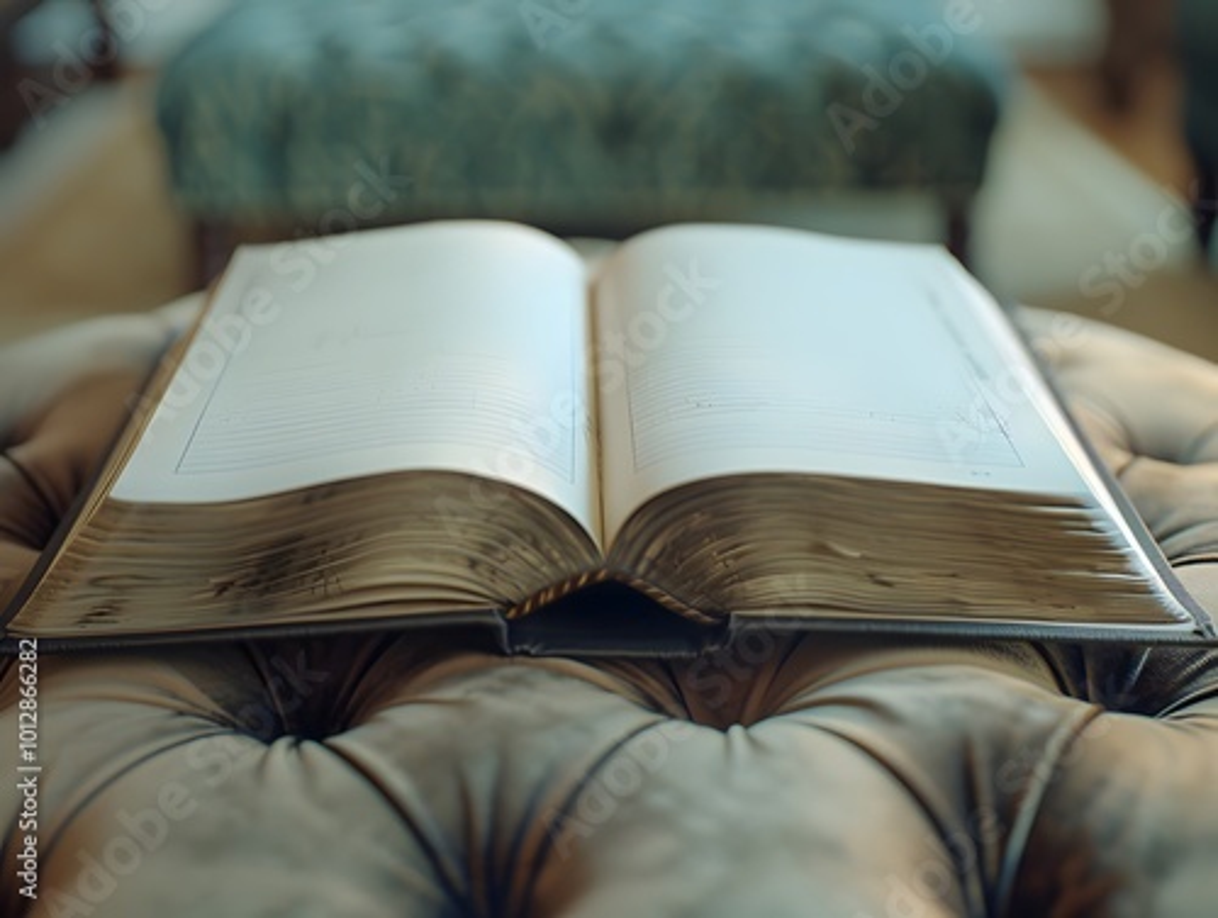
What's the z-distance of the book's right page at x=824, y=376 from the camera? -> 94.1 centimeters
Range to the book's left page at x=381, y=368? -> 94.1 centimeters
